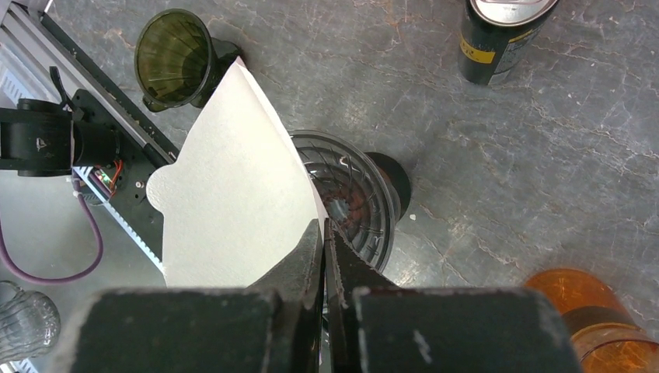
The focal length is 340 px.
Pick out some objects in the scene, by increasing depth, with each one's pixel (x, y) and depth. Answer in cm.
black beverage can: [495, 35], 22.3 cm
amber glass jar: [605, 338], 22.7 cm
green glass cup: [178, 63], 41.2 cm

